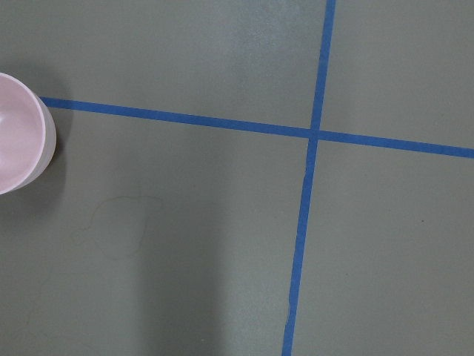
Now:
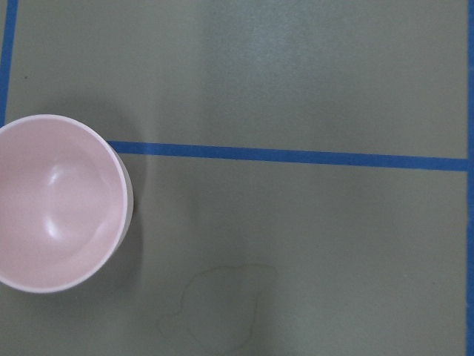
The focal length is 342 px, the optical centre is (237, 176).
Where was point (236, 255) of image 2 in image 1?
[135, 189]
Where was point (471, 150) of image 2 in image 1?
[313, 122]
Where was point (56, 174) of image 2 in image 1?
[3, 118]
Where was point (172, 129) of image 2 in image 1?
[94, 91]
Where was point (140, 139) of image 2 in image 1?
[69, 97]
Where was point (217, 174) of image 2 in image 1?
[125, 128]
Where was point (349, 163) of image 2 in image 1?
[223, 126]
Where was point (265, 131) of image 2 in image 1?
[163, 98]
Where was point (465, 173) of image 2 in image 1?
[307, 139]
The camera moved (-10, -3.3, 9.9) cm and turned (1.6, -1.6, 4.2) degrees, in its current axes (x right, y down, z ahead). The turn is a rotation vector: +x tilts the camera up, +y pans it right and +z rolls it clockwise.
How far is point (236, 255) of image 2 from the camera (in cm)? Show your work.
Match in image 1: (135, 189)
Lens distortion: small
Without the rotation = (135, 189) rotated by (-1.6, 1.6, -4.2) degrees = (147, 205)
Parallax in x = 147 - 236 = -89 px
Pixels from centre = 147 - 237 = -90 px
Depth = (focal length · move right - pixels from centre · move ahead) / parallax = (342 · (-10) - (-90) · 9.9) / (-89) = (-3420 - (-891)) / (-89) = -2529 / (-89) = 28.4 cm
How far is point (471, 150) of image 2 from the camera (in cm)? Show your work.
Match in image 1: (313, 122)
Lens distortion: small
Without the rotation = (313, 122) rotated by (-1.6, 1.6, -4.2) degrees = (319, 126)
Parallax in x = 319 - 471 = -152 px
Pixels from centre = 319 - 237 = 82 px
Depth = (focal length · move right - pixels from centre · move ahead) / parallax = (342 · (-10) - 82 · 9.9) / (-152) = (-3420 - 811.8) / (-152) = -4231.8 / (-152) = 27.8 cm
